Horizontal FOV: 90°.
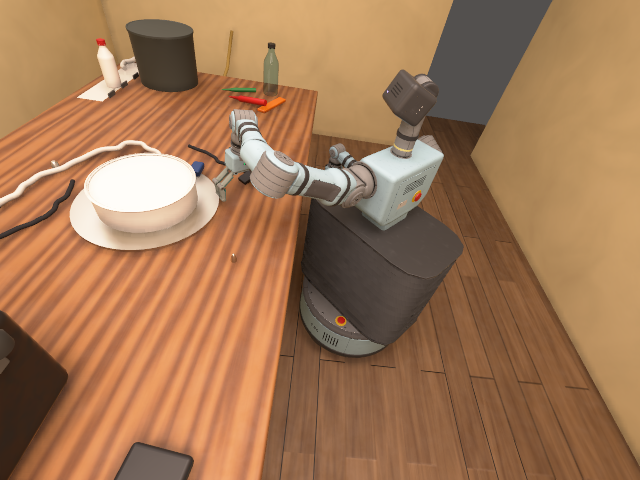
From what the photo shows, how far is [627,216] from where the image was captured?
1.52 metres

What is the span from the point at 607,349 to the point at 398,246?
51.90 inches

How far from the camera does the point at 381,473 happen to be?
119.3cm

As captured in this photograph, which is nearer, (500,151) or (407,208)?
(407,208)

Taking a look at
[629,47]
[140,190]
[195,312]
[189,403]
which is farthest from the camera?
[629,47]

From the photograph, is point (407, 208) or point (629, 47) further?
point (629, 47)

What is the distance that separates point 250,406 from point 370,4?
2.65 m

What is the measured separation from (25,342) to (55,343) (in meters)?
0.18

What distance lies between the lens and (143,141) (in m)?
1.13

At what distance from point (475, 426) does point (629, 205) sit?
126.6 centimetres

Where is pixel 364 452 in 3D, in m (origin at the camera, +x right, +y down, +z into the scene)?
(0.172, 0.823, 1.233)

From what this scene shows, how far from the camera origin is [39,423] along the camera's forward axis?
0.51m

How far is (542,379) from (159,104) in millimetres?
2168

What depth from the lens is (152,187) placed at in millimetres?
845

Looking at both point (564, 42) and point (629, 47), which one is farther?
point (564, 42)

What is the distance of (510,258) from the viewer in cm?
213.2

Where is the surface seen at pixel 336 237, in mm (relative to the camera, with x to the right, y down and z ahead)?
(61, -9, 1168)

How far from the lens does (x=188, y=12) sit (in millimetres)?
2358

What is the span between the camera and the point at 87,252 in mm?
770

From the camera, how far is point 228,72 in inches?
103.90

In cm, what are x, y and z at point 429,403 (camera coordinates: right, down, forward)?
(48.0, 71.7, 139.6)

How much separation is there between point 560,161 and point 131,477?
2465mm

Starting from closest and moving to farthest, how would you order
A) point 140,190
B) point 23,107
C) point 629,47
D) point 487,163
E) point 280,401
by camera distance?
point 140,190 → point 280,401 → point 629,47 → point 23,107 → point 487,163
